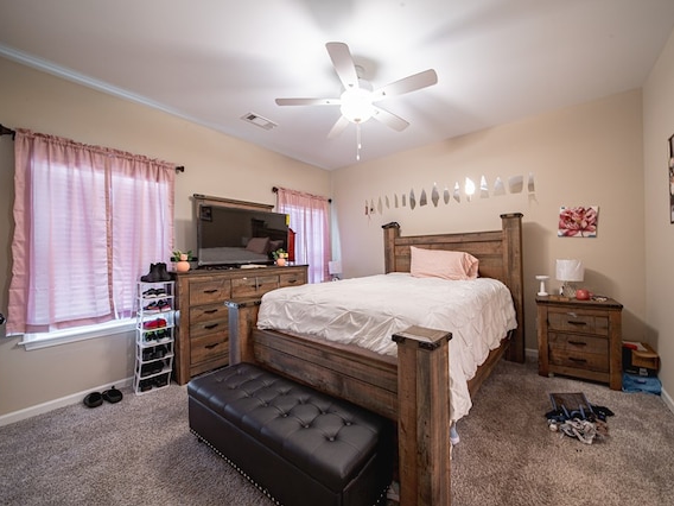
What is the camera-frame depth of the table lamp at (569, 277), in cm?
256.6
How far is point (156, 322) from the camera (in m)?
2.510
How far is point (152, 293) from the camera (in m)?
2.541
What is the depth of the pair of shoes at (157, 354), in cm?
253.1
